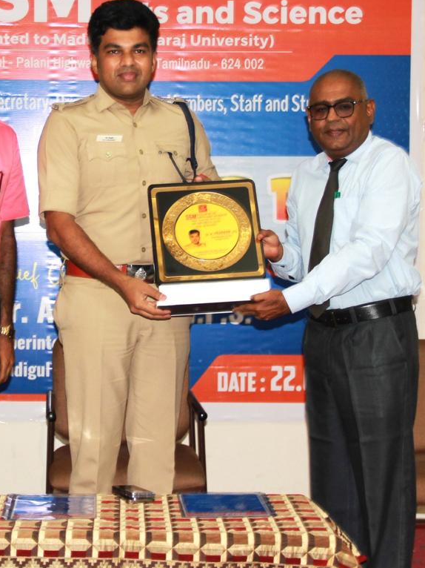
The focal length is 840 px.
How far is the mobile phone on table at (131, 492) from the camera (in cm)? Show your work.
Endpoints: (112, 488), (154, 500)
True size ≈ 13.2 cm
Size in pixels = √((154 - 112)² + (500 - 488)²) = 44 px
Distance = focal length × true size / size in pixels = 840 × 13.2 / 44 = 252.0 cm
